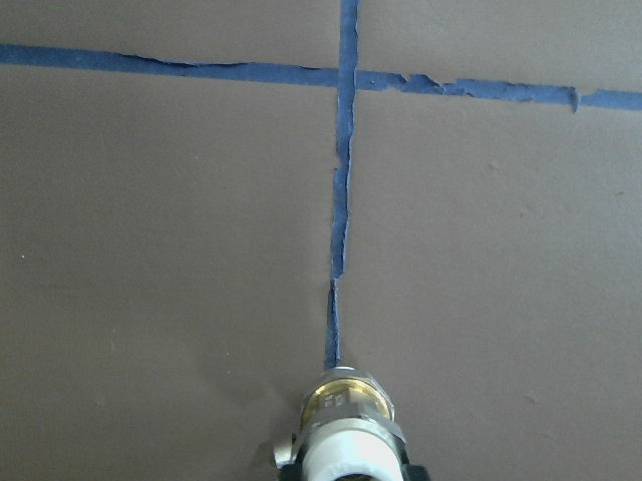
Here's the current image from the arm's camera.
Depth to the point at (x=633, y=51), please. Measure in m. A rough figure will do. Looks like 0.26 m.
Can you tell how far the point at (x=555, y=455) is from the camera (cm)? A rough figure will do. Roughly 25 cm.
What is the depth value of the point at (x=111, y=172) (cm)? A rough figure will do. Somewhere near 23 cm.
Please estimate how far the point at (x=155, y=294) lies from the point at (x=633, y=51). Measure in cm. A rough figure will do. About 29 cm.
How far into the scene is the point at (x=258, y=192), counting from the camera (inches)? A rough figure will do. Somewhere near 9 in.
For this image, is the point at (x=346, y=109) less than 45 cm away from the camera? Yep.
